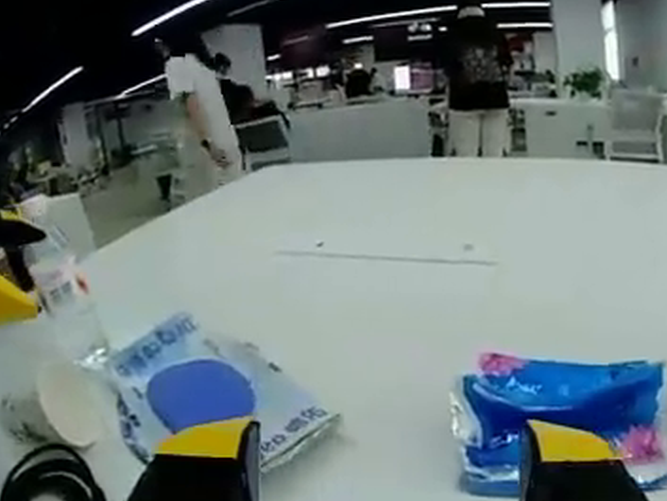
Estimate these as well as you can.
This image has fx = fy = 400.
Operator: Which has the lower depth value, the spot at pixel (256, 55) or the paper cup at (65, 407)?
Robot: The paper cup at (65, 407).
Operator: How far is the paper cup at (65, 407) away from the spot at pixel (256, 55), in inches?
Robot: Approx. 239.8in.
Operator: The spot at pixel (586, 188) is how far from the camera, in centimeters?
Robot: Approx. 61.7cm.
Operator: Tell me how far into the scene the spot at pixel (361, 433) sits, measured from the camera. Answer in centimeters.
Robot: Approx. 23.9cm.
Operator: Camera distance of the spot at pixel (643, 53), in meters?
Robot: Approx. 3.469m.
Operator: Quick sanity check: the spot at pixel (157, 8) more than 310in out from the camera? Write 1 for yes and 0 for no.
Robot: 0
